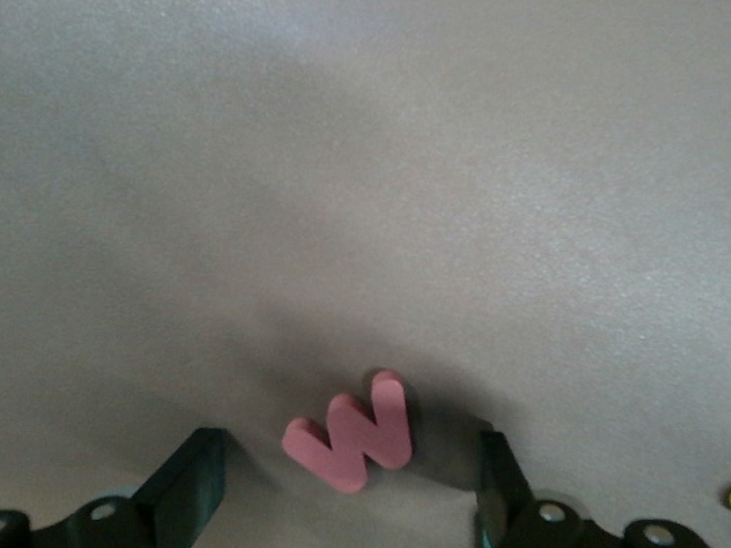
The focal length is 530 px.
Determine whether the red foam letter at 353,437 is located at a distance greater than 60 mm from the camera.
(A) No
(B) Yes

B

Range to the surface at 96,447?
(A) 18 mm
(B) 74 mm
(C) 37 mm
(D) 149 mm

D

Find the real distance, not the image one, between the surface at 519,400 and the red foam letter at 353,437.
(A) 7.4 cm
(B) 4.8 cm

B

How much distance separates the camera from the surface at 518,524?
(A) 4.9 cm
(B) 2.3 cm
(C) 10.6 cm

C

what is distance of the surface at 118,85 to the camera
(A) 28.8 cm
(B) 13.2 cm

B

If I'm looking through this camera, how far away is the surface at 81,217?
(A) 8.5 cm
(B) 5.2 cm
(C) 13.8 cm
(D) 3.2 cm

C

